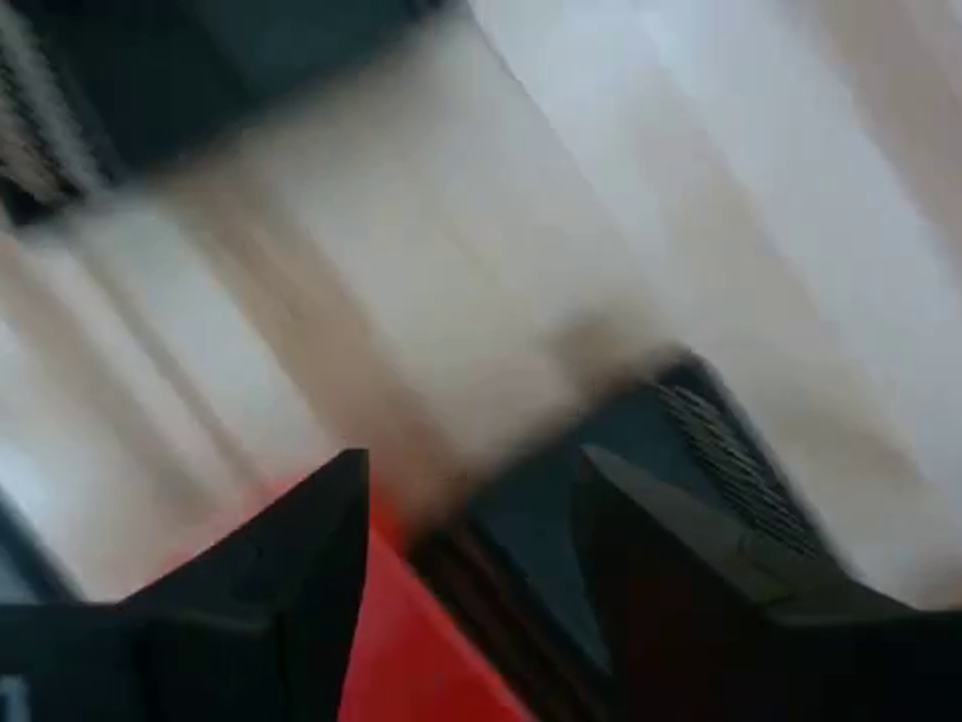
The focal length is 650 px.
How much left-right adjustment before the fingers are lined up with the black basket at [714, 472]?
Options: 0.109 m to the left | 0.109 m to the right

0.109 m to the right

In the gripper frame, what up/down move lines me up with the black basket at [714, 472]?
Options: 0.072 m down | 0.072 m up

0.072 m down

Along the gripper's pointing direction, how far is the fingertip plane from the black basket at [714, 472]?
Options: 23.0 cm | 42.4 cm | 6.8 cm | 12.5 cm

12.5 cm

